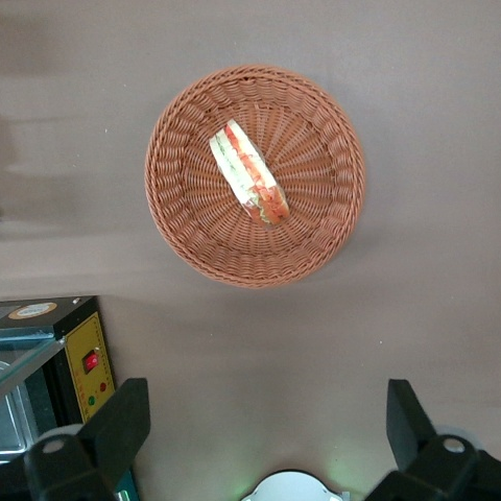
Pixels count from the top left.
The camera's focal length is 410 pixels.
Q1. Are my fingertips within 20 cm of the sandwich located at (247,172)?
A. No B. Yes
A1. A

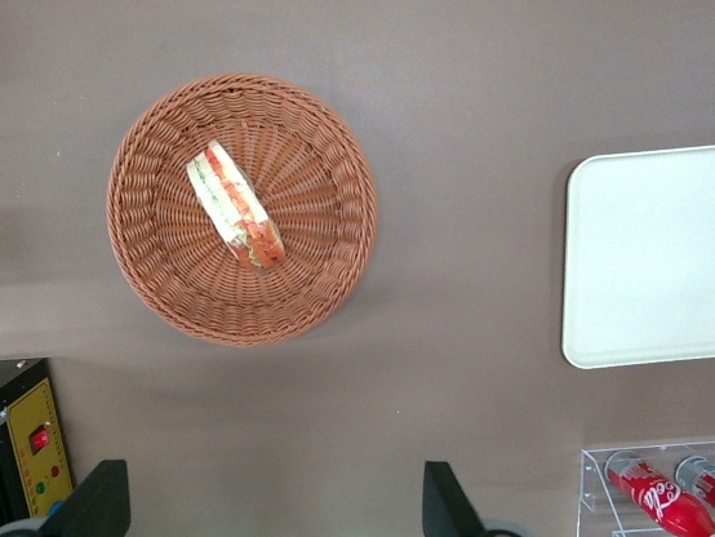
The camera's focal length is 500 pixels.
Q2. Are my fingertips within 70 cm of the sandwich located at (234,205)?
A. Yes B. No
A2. A

